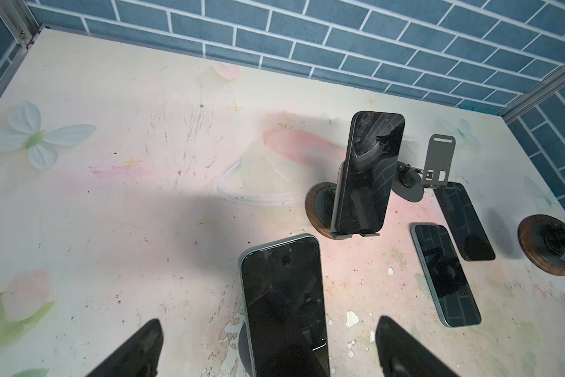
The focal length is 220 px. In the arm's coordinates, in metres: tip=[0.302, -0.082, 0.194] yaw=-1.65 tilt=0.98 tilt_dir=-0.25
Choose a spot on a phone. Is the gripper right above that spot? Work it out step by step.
Phone: at (282, 301)
Where the gripper would land: (225, 327)
Error right in the picture ≈ 0.035 m
Error up in the picture ≈ 0.017 m
Picture right, in the arm's axes = (cos(yaw), sin(yaw)) = (cos(-1.65), sin(-1.65)) = (-0.079, -0.997)
Picture up, in the arm's axes = (-sin(yaw), cos(yaw)) = (0.997, -0.079)
Move = error right × picture right + error up × picture up = 0.035 × (-0.079, -0.997) + 0.017 × (0.997, -0.079) = (0.014, -0.036) m
New position = tip + move = (0.302, -0.082) + (0.014, -0.036) = (0.316, -0.118) m
Length of the move = √(0.014² + (-0.036)²) = 0.039 m
Lined up (within 0.02 m)? 0.039 ≥ 0.02, so no
